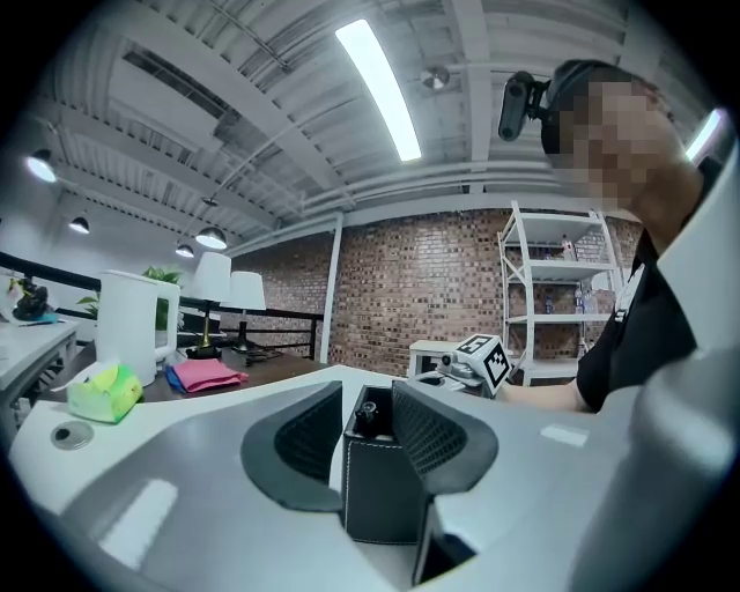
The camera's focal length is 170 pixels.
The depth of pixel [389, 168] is 2.05 meters.
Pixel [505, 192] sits 1.77 meters from the camera.
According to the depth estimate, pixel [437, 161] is 1.82 meters from the camera.
